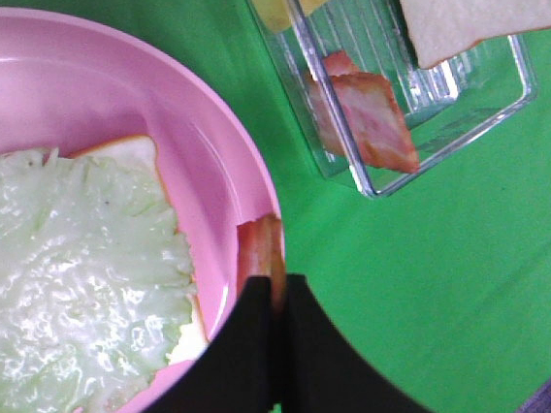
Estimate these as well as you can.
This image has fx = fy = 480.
> Determine whether the surface at (400, 259) is located at a distance greater than 0.6 m from the camera.
No.
> Determine whether the surface at (167, 292) is located at a distance greater than 0.16 m from the camera.
Yes.
> Determine whether the surface at (119, 110) is located at a distance greater than 0.5 m from the camera.
No.
> Determine whether the surface at (547, 341) is located at a distance greater than 0.16 m from the camera.
Yes.
> Determine whether the surface at (291, 115) is located at a distance greater than 0.6 m from the camera.
No.
> Determine whether the surface at (363, 355) is located at a distance greater than 0.15 m from the camera.
Yes.
> What is the distance between the camera and the surface at (119, 27) (metres)? Reply in plain English.
Measured from the camera, the surface at (119, 27) is 0.220 m away.
